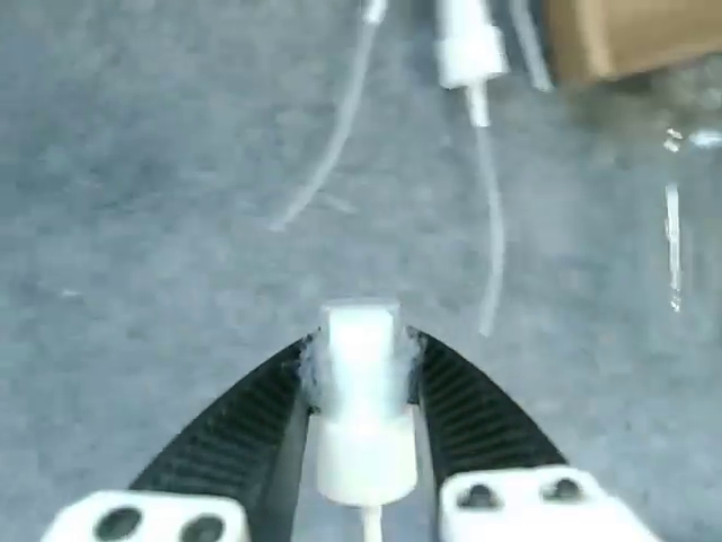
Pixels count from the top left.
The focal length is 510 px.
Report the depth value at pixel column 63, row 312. 252 mm.
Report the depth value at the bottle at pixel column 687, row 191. 211 mm.
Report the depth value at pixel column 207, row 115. 215 mm.
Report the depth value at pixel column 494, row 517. 72 mm.
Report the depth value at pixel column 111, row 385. 265 mm.
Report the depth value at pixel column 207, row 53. 206 mm.
